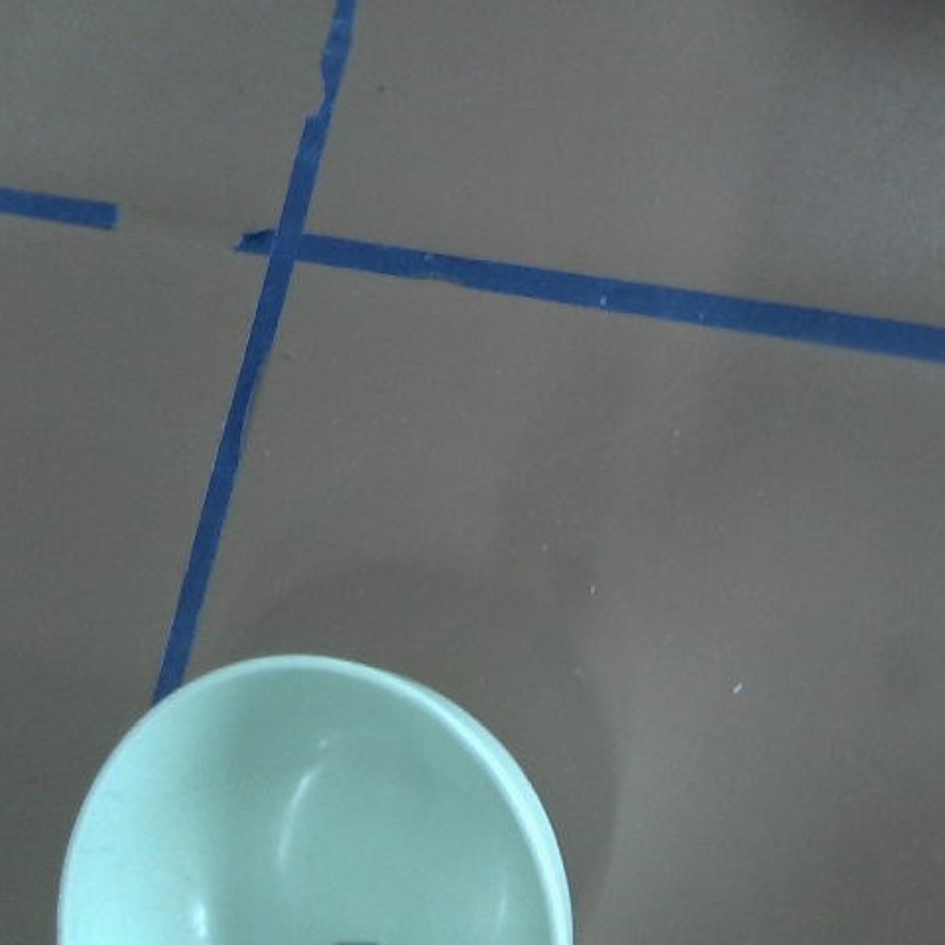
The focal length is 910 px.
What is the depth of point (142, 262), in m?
0.321
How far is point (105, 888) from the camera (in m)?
0.247
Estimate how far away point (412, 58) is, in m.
0.303
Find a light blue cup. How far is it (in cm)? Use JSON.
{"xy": [300, 798], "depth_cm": 27.1}
